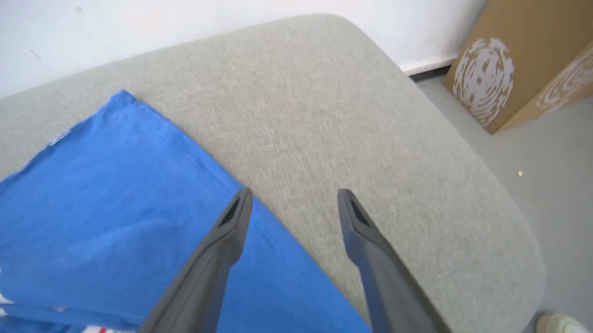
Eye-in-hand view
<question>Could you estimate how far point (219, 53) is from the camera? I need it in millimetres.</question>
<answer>326 millimetres.</answer>
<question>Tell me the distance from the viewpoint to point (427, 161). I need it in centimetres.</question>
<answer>22.8 centimetres.</answer>
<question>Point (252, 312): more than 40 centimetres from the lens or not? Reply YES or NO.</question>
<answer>NO.</answer>
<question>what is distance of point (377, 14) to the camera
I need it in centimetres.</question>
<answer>52.8 centimetres.</answer>
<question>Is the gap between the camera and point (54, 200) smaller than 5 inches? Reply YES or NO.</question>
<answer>NO.</answer>
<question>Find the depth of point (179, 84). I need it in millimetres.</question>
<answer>286 millimetres.</answer>
